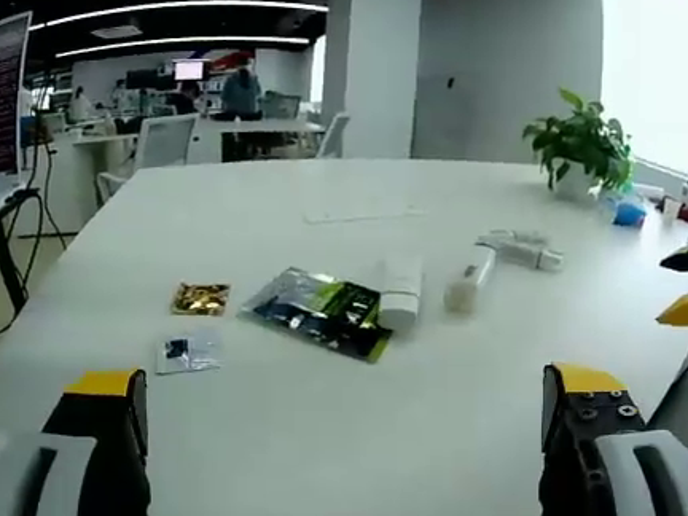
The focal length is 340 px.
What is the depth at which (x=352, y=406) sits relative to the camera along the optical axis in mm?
253

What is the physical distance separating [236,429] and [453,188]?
2.794 feet

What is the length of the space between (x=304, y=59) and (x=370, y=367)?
6.364 metres

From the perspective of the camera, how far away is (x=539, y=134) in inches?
37.15

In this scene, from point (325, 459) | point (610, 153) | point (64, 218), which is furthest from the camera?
point (64, 218)

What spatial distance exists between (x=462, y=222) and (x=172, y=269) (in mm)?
540

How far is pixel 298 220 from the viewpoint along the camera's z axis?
0.614 metres

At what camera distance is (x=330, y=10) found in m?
2.789

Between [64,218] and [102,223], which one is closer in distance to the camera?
[102,223]

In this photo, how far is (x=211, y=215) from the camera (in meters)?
0.614

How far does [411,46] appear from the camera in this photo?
273.1 cm

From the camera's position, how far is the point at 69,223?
1976mm

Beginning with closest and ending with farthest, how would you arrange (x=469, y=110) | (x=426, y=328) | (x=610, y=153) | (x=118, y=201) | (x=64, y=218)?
(x=426, y=328) → (x=118, y=201) → (x=610, y=153) → (x=64, y=218) → (x=469, y=110)

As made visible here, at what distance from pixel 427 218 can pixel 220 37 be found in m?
6.142

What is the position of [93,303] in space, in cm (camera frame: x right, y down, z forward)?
(-30.4, 6.5, 32.6)

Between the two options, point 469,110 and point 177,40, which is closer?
point 469,110

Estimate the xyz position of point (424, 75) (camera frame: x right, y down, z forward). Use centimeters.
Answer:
(97.6, -217.1, 355.0)

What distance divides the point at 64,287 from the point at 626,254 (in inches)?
39.57

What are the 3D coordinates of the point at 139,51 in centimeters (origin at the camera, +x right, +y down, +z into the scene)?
(-374.6, -357.1, 439.3)

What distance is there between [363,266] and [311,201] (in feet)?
1.011

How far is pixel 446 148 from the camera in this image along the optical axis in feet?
11.343

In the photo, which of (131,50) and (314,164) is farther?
(131,50)

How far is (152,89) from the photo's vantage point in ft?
13.877
